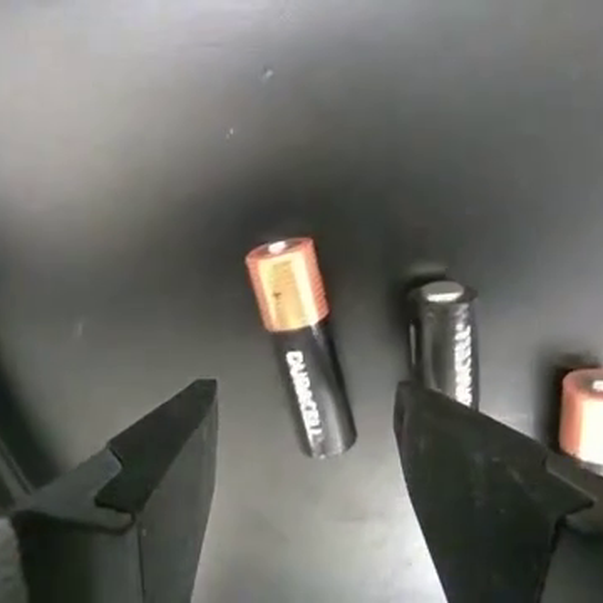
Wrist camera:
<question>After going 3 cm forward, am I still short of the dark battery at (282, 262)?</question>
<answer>no</answer>
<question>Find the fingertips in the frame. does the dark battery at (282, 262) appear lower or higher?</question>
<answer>higher</answer>
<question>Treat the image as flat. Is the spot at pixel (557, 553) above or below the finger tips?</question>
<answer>below</answer>
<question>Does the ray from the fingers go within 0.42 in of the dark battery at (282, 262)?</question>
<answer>no</answer>
